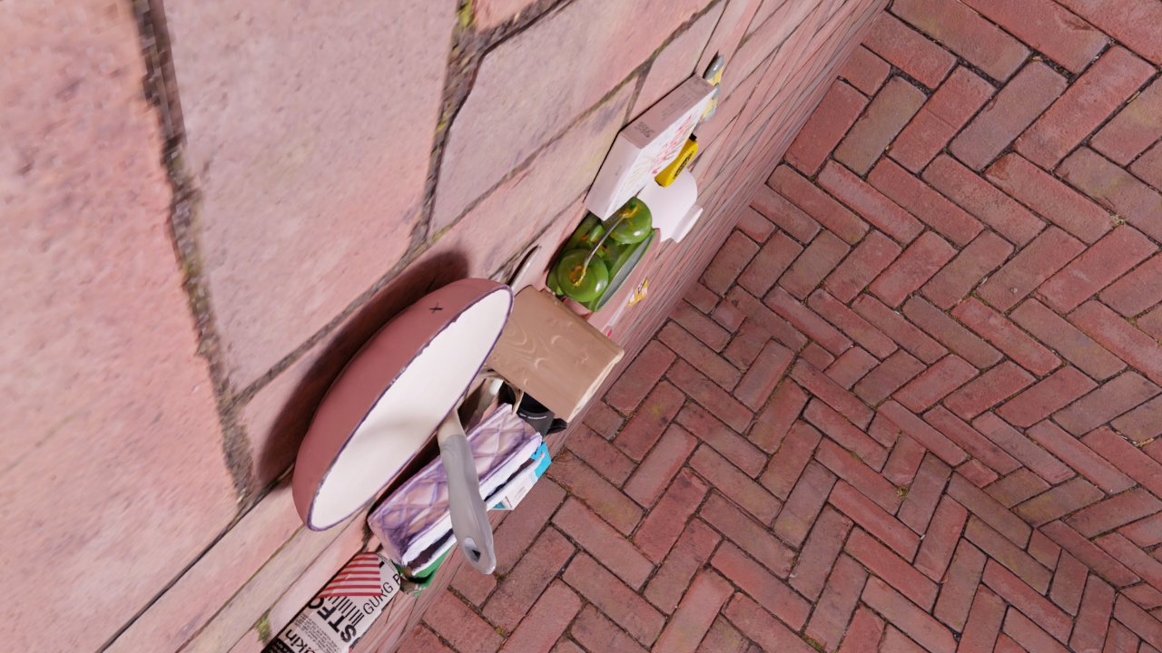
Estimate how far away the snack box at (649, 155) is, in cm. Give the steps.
Edges: (584, 205), (711, 84)
Physical size across the view ≈ 15.7 cm
Apparent size = √((711 - 584)² + (205 - 84)²) = 175 px
Focal length ≈ 830 px
Distance from the camera = focal length · physical size / apparent size = 830 · 15.7 / 175 = 74.5 cm
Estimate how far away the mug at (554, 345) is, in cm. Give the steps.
Edges: (514, 297), (611, 371)
Physical size across the view ≈ 11.4 cm
Apparent size = √((611 - 514)² + (371 - 297)²) = 122 px
Distance from the camera = focal length · physical size / apparent size = 830 · 11.4 / 122 = 77.6 cm
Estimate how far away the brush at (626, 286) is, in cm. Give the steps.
Edges: (565, 305), (661, 232)
Physical size across the view ≈ 13.3 cm
Apparent size = √((661 - 565)² + (305 - 232)²) = 121 px
Distance from the camera = focal length · physical size / apparent size = 830 · 13.3 / 121 = 91.2 cm
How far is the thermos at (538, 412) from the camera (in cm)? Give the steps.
Edges: (520, 396), (565, 429)
Physical size across the view ≈ 7.3 cm
Apparent size = √((565 - 520)² + (429 - 396)²) = 56 px
Distance from the camera = focal length · physical size / apparent size = 830 · 7.3 / 56 = 108.2 cm
